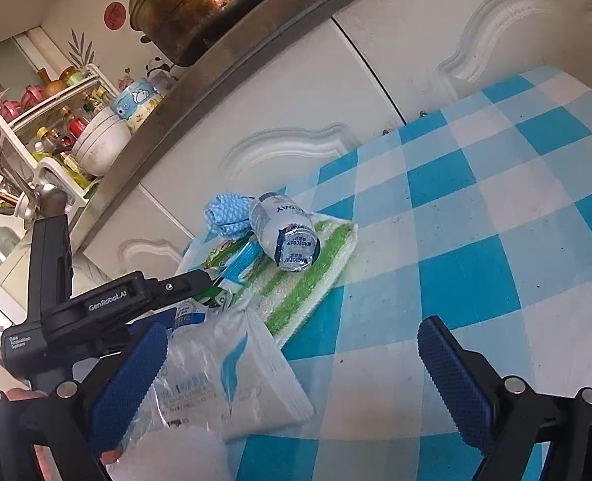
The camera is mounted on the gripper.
What depth would a depth sensor at the camera report for the dish rack near (x=55, y=137) (centimeters)? Number only.
58.5
Give the 3D distance separating pixel (x=488, y=295) and the dish rack near (x=55, y=137). Answer in centimeters. Number only.
88.9
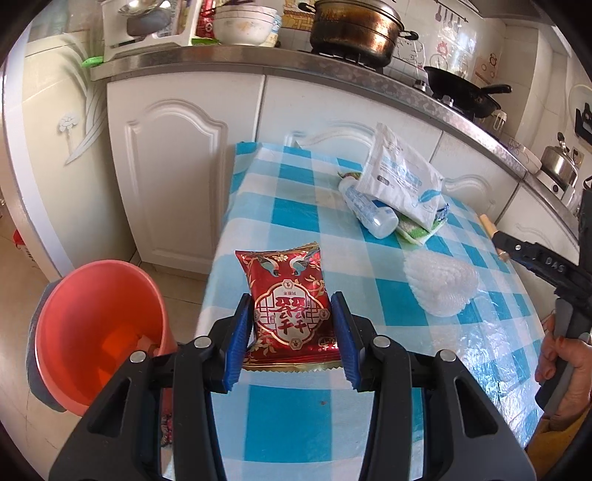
What depth would a depth sensor at the camera report for pixel (x=208, y=90) (centimeters)? Number only.
36.3
Give the 3D distance separating pixel (x=403, y=353) and the bench near (x=296, y=418). Answer in centimeters. Number only.
9.7
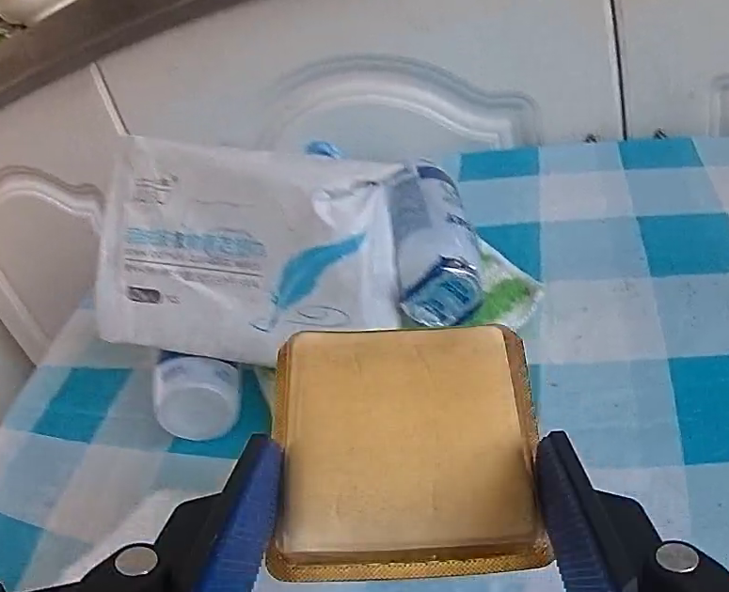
What depth would a depth sensor at the camera report for the white pouch near (x=233, y=263) (centimeters)? Number only.
23.7
Give the 3D distance separating the white pouch near (x=233, y=263) and pixel (x=211, y=258). Answer in centimeters. Number only.
1.1
